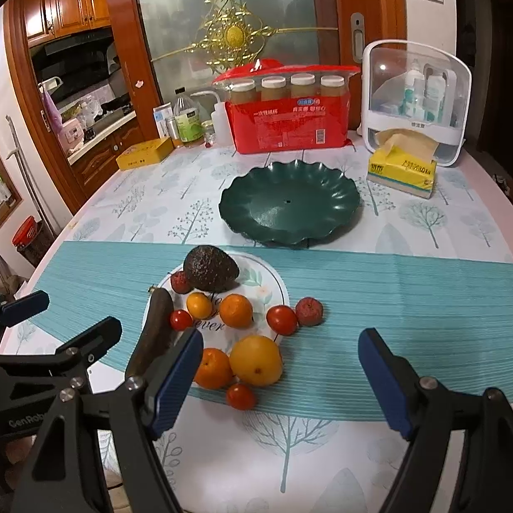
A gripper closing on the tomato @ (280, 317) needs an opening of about 3.1 centimeters.
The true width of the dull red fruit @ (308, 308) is 3.1 centimeters.
